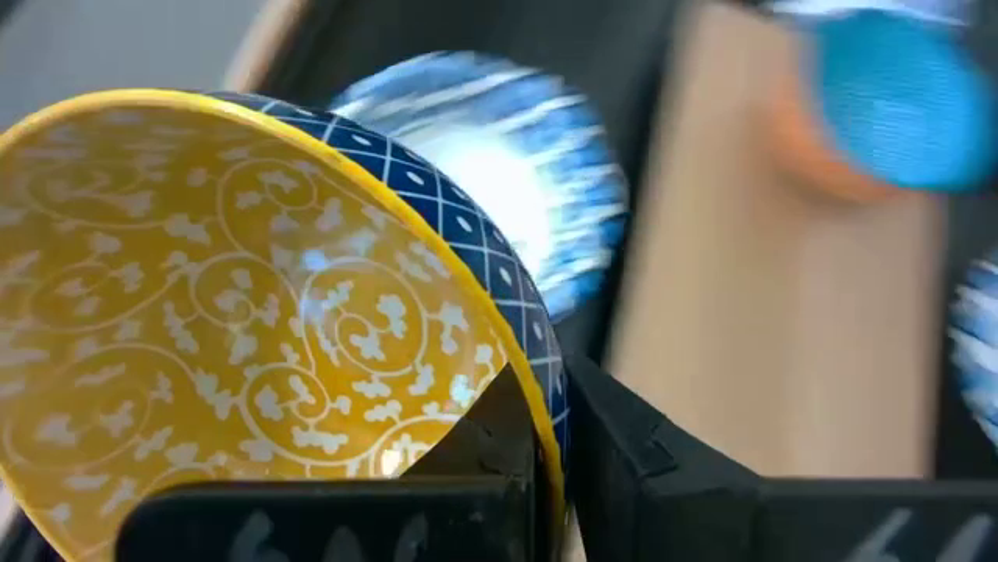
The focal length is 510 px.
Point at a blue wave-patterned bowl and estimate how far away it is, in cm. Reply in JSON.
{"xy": [504, 127], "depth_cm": 34.4}
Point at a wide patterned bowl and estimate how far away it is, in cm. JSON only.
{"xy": [272, 306], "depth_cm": 13.3}
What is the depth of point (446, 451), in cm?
6.4
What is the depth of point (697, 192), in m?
0.319
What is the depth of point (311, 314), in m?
0.134
